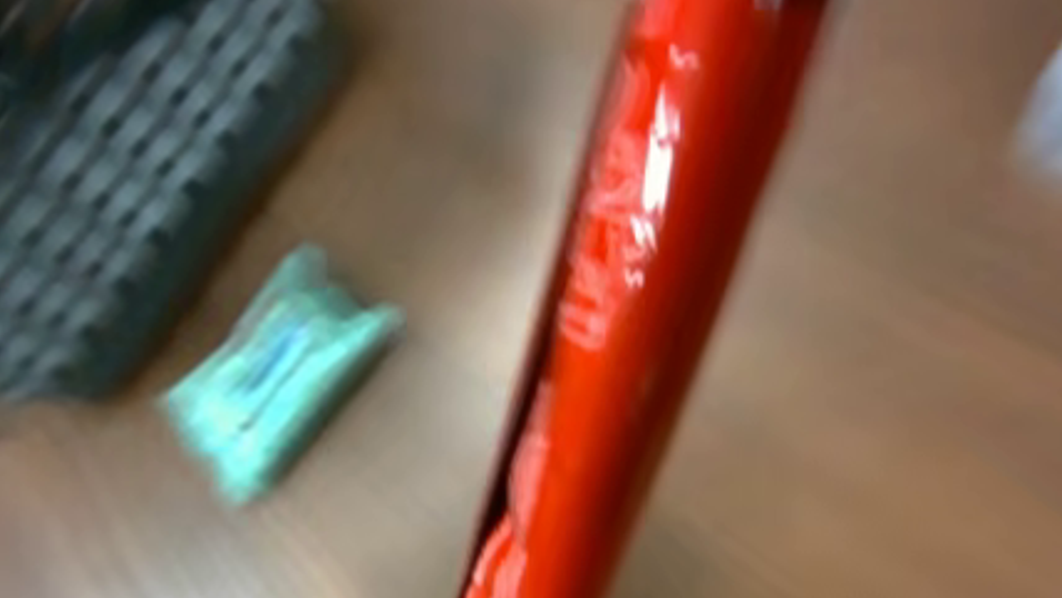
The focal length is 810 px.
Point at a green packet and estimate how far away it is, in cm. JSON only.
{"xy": [251, 403], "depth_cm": 44.3}
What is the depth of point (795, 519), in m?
0.346
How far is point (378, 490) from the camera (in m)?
0.429
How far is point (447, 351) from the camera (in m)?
0.439
